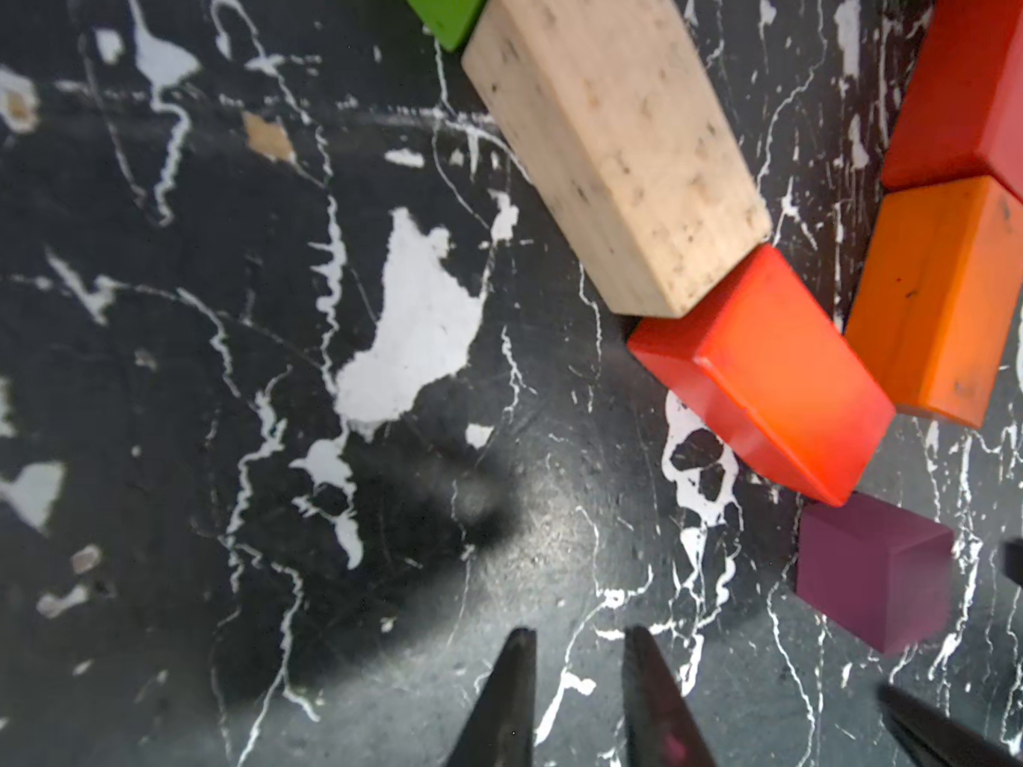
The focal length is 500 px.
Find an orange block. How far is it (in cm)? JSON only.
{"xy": [936, 298], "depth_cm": 12.9}
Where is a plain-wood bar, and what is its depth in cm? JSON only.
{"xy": [619, 130], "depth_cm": 8.6}
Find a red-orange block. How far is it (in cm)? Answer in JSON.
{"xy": [776, 376], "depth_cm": 10.7}
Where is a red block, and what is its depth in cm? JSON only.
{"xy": [992, 66], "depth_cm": 13.0}
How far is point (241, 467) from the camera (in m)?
0.093
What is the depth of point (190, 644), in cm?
9.4
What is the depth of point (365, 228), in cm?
9.7
